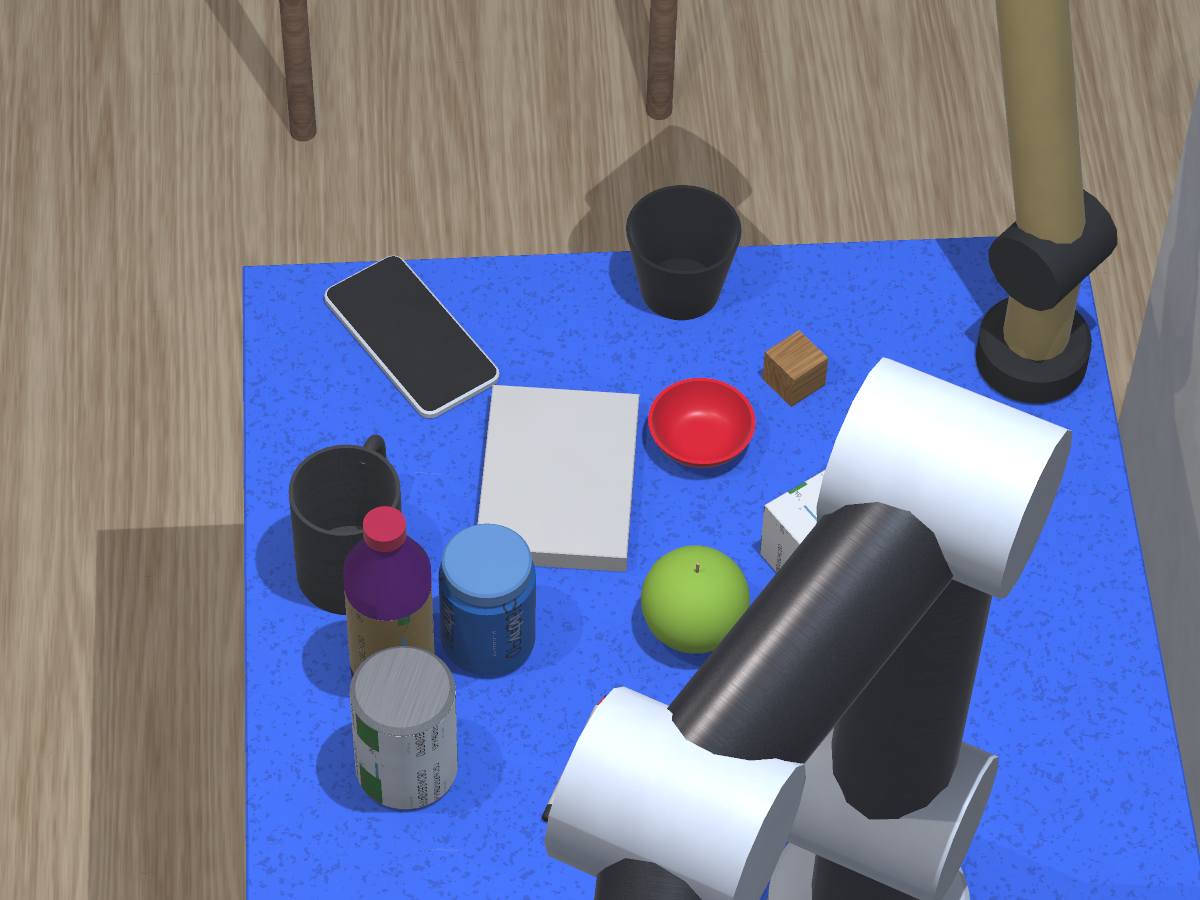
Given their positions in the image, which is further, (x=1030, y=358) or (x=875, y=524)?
(x=1030, y=358)

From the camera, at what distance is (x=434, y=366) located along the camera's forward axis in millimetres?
2712

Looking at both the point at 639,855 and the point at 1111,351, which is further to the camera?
the point at 1111,351

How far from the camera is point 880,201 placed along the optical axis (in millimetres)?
3627

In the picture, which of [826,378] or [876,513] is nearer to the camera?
[876,513]

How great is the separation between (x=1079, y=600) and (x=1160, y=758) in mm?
146

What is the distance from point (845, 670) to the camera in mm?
1976

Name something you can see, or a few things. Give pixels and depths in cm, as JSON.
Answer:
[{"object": "bottle", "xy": [387, 589], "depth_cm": 242.6}, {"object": "box", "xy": [562, 473], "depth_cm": 263.9}]

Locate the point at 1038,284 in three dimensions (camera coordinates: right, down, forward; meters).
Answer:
(0.330, -0.124, 2.598)

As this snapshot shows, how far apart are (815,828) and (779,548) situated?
1.181 ft

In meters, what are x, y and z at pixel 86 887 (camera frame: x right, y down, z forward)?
(-0.466, 0.397, 3.134)

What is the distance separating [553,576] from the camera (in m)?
2.61

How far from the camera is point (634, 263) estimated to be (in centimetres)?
272.4

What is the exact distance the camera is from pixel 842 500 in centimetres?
199.7

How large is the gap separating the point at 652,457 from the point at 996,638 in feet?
1.00

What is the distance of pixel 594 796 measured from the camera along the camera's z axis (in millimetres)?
1954

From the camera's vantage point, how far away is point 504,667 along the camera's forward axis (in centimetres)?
254.3

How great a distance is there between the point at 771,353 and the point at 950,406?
708mm
